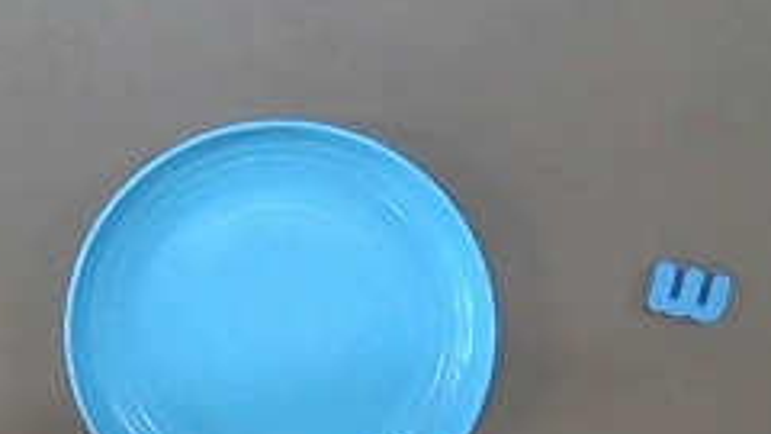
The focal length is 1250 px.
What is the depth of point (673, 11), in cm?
57.1
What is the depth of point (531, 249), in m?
0.587
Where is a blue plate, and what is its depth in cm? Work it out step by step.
Pixel: (277, 294)
Edge pixels: (69, 332), (493, 332)
Size in pixels = 493 − 69 = 424 px
Actual size ≈ 19.4 cm
Distance from the camera = focal length × actual size / size in pixels = 1250 × 19.4 / 424 = 57.2 cm
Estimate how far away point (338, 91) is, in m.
0.576
